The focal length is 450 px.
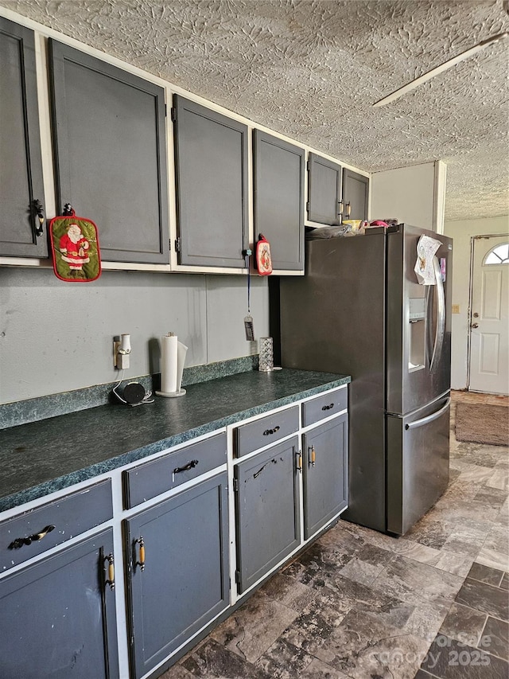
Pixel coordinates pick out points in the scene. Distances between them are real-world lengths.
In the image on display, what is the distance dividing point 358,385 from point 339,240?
0.85 m

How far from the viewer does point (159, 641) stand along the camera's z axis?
5.09 ft

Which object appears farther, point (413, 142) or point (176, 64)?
point (413, 142)

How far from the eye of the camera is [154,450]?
1.51 meters

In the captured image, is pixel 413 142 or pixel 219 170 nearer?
pixel 219 170

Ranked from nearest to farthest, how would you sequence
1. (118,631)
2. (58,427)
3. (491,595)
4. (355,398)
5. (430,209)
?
(118,631)
(58,427)
(491,595)
(355,398)
(430,209)

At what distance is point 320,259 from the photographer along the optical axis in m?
2.76

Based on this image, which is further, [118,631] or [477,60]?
[477,60]

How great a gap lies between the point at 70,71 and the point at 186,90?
58cm

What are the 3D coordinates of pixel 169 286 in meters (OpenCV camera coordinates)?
(-0.45, -0.28, 2.37)

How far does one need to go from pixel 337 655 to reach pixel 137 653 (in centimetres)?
77

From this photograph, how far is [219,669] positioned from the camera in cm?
168

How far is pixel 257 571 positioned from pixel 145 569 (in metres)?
0.69

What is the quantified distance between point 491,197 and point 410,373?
113 inches

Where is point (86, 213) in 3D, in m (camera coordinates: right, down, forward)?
(-0.62, -0.46, 1.66)

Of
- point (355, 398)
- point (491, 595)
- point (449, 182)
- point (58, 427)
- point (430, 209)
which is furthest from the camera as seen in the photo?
point (449, 182)

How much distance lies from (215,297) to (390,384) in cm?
111

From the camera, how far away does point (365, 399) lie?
2619mm

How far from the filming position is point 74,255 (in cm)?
160

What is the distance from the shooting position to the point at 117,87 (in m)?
1.75

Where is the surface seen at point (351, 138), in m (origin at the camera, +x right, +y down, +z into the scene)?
(0.57, -1.19, 2.67)

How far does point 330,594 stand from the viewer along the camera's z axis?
210cm

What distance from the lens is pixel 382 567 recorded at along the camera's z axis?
2.30 metres
